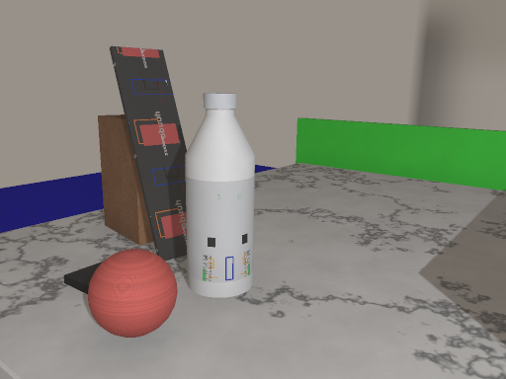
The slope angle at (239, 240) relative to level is 90°.
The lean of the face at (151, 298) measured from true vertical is 13°.
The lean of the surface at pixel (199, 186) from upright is 0°.
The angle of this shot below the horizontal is 13°.
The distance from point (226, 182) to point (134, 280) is 11.6 centimeters.
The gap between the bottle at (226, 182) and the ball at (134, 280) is 4.3 centimeters.
